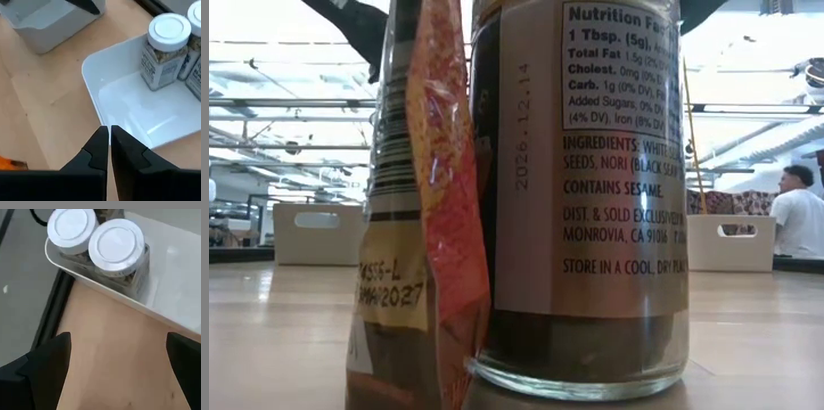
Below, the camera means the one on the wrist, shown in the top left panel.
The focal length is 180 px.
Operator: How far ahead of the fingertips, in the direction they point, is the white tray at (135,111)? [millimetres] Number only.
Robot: 161
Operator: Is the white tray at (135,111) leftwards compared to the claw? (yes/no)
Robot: No.
